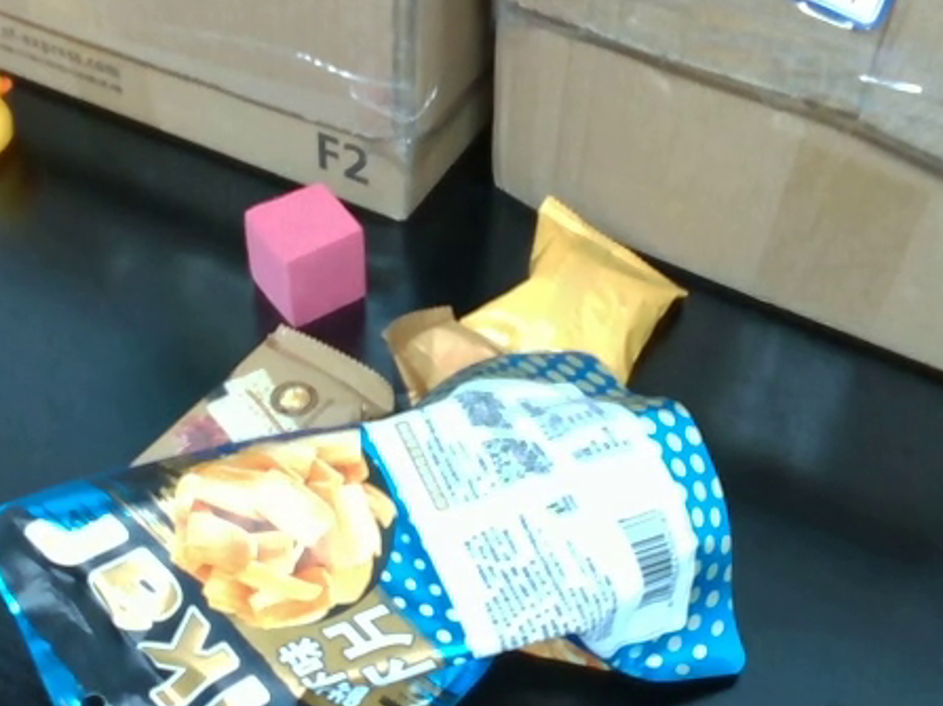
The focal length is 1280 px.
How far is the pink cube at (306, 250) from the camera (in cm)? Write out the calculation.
True size ≈ 5.1 cm
Opposite edges: (282, 197), (333, 310)
Size in pixels = √((333 - 282)² + (310 - 197)²) = 124 px
Depth = focal length · true size / size in pixels = 1280 · 5.1 / 124 = 52.6 cm
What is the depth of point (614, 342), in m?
0.510
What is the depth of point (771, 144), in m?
0.489
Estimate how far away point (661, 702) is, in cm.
43.8
